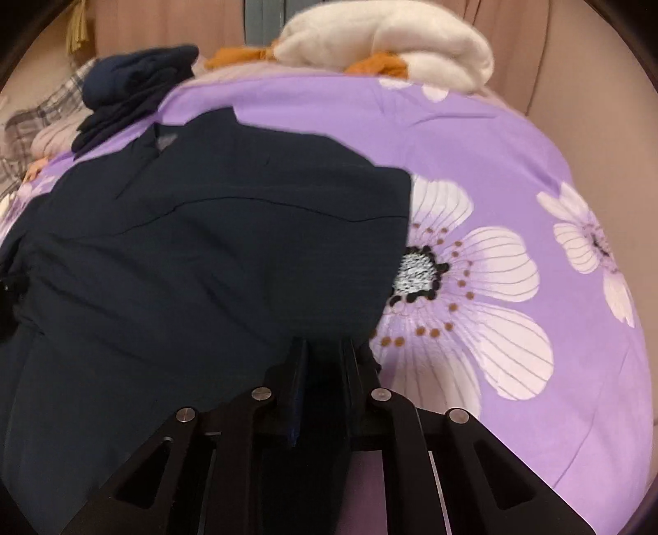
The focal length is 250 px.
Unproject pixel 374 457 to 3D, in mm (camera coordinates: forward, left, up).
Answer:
(92, -21, -78)

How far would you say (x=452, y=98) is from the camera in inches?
12.47

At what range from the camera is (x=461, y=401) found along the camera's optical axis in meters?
0.109

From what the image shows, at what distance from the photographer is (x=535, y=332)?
0.131 meters

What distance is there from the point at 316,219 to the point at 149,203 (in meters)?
0.157

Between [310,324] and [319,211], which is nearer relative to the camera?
[310,324]

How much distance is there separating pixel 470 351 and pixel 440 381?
0.092ft

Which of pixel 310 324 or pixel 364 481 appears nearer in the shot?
pixel 364 481

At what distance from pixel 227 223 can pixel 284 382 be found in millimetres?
112

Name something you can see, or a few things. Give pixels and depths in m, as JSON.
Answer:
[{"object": "purple bedspread", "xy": [514, 157], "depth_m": 0.281}]

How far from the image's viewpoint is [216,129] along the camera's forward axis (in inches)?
10.24

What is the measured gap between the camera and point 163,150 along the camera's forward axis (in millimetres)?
252

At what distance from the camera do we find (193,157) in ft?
0.742

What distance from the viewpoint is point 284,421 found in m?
0.069

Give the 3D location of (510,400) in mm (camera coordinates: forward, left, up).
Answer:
(106, -105, -68)

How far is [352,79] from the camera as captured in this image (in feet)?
1.072

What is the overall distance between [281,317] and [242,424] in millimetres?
68

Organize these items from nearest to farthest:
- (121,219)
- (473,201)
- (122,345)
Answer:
(122,345)
(121,219)
(473,201)
